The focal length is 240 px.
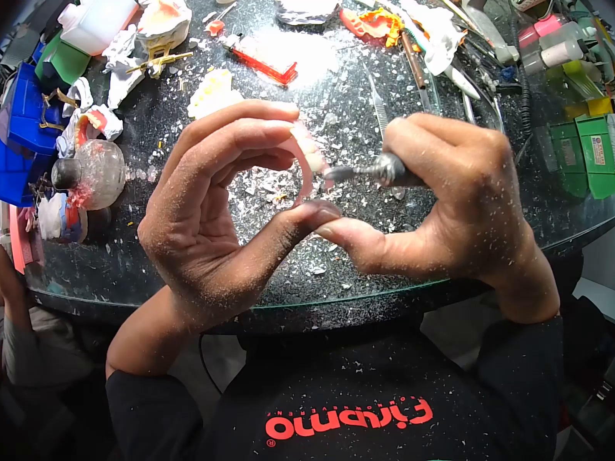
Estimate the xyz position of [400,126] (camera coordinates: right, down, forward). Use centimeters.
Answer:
(4.5, -5.0, 10.0)

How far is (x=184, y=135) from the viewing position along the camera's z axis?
89 millimetres

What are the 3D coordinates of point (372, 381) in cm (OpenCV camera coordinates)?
(6.4, 15.5, 19.8)

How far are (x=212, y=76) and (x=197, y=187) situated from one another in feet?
0.495

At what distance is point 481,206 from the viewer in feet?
0.269

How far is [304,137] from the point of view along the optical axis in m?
0.095

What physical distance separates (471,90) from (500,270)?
191 millimetres

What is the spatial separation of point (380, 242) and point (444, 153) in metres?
0.049

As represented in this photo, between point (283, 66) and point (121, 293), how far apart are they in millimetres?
319

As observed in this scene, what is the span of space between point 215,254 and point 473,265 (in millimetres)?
132

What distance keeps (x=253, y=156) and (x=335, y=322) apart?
180mm

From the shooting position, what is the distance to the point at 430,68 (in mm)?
169

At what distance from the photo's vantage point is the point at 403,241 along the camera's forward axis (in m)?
0.106

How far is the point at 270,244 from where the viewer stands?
11.1 centimetres

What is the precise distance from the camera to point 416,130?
0.312ft

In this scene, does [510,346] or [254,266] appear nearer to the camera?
[254,266]

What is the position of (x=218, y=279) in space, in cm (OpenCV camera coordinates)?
(-4.4, 2.4, 10.8)

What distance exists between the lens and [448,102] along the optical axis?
192 mm

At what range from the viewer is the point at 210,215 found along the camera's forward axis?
0.130 meters
